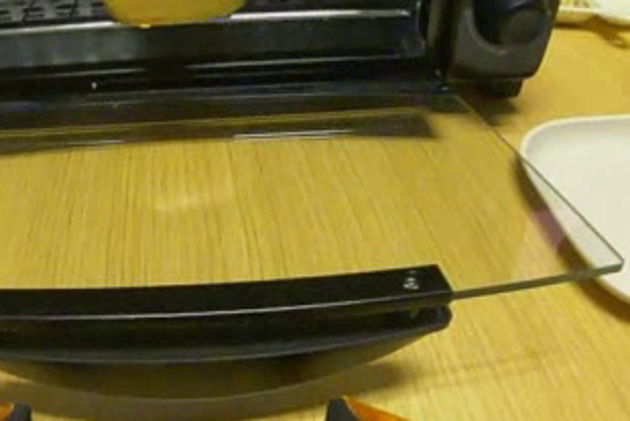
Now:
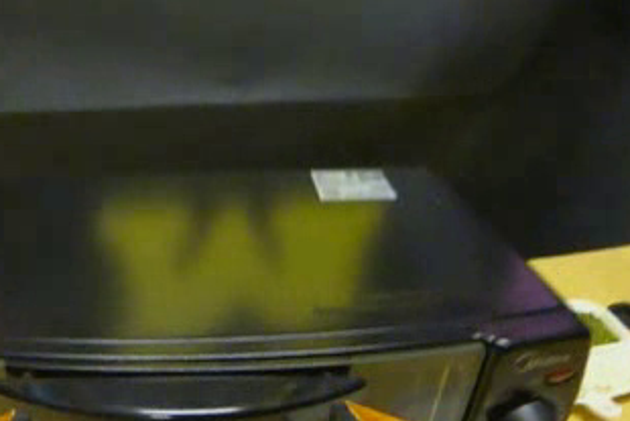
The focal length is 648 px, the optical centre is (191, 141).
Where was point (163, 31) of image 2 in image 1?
out of view
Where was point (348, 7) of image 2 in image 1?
out of view
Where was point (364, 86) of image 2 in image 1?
out of view
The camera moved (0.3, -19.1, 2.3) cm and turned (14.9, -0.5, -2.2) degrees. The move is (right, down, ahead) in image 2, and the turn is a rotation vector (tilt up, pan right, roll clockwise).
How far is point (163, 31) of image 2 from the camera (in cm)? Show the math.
Same point in image 1: out of view, so can't triangulate
Estimated depth ~ 59.4 cm
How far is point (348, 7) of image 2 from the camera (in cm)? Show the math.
Same point in image 1: out of view, so can't triangulate
Estimated depth ~ 60.2 cm
